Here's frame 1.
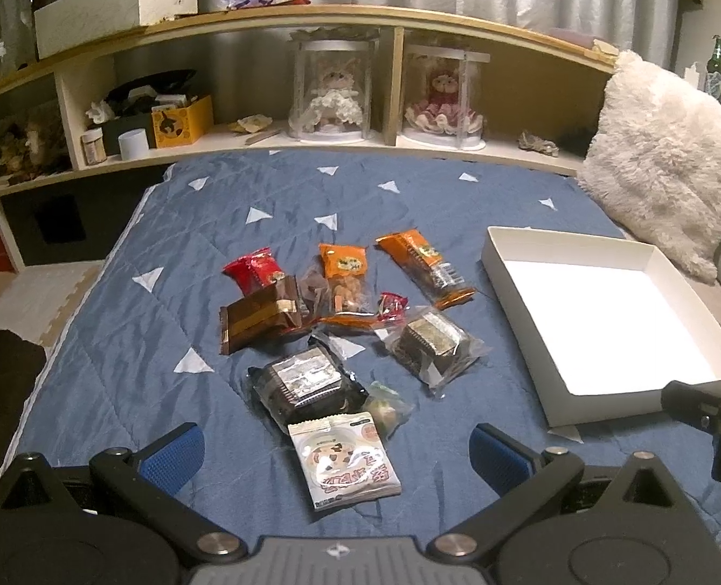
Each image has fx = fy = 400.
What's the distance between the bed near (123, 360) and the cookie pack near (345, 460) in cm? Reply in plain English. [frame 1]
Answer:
I'd say 23.2 centimetres.
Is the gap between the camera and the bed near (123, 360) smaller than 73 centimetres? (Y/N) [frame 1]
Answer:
Y
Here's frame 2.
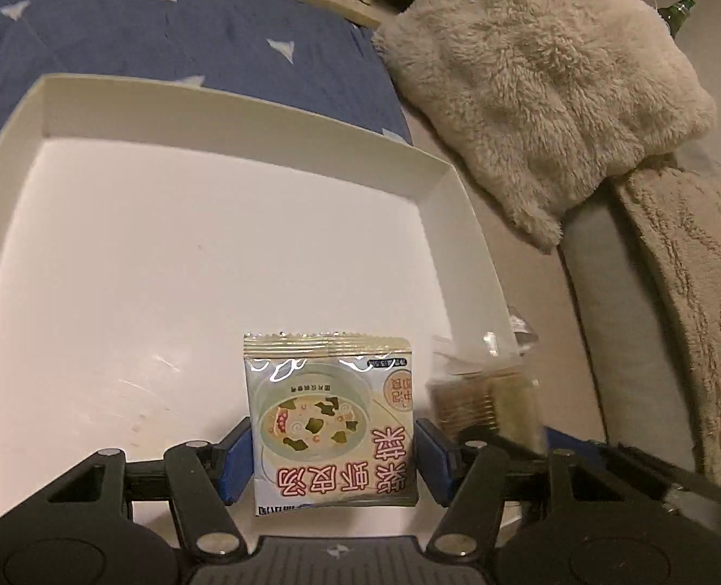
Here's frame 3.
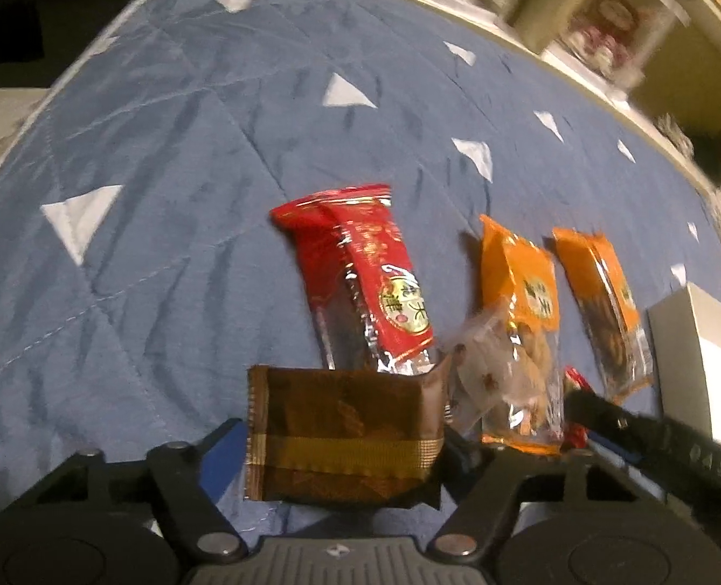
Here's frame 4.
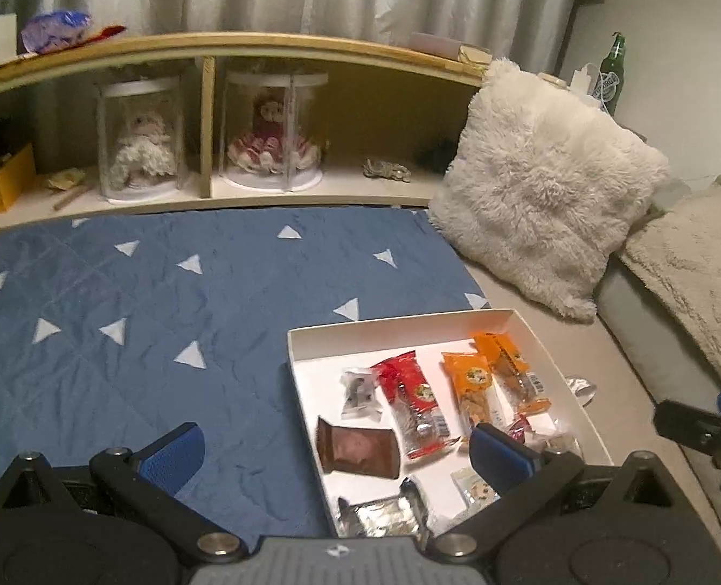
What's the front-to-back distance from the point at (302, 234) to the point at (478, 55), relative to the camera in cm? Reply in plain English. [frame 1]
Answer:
Roughly 16.0 centimetres.
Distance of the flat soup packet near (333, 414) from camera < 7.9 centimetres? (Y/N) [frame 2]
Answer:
N
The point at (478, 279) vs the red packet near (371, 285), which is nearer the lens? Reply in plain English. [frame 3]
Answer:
Looks like the red packet near (371, 285).
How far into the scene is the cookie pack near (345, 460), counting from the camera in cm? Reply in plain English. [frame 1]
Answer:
Roughly 27.4 centimetres.
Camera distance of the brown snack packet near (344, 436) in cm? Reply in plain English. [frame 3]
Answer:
Looks like 13.0 centimetres.
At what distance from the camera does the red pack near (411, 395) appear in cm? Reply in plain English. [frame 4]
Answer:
Estimated at 41.7 centimetres.
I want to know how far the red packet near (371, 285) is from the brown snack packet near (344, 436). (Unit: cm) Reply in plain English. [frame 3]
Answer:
Straight line: 6.4 centimetres.
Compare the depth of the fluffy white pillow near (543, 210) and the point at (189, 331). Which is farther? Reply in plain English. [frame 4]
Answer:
That would be the fluffy white pillow near (543, 210).
